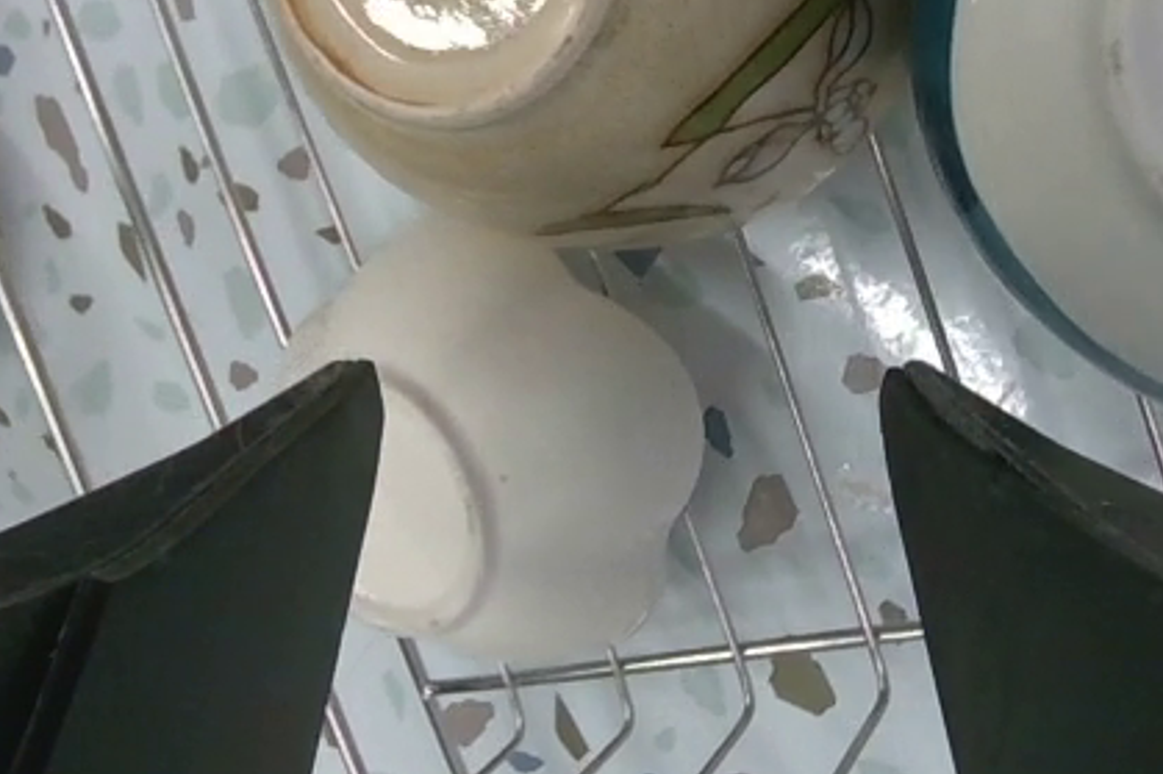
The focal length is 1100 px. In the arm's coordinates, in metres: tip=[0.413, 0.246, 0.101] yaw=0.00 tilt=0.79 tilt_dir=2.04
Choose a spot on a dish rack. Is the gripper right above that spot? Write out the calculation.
Dish rack: pixel (745, 753)
Where the gripper would land: (805, 268)
Gap right in the picture ≈ -0.012 m
Gap up in the picture ≈ -0.121 m
Picture right, in the arm's axes = (cos(yaw), sin(yaw)) = (cos(0.00), sin(0.00)) = (1.000, 0.000)
Picture up, in the arm's axes = (-sin(yaw), cos(yaw)) = (0.000, 1.000)
Move = gap right × picture right + gap up × picture up = -0.012 × (1.000, 0.000) + (-0.121) × (0.000, 1.000) = (-0.012, -0.121) m
Target = tip + move = (0.413, 0.246) + (-0.012, -0.121) = (0.401, 0.125) m
Distance to move = √((-0.012)² + (-0.121)²) = 0.122 m
Lined up (within 0.02 m)? 0.122 ≥ 0.02, so no
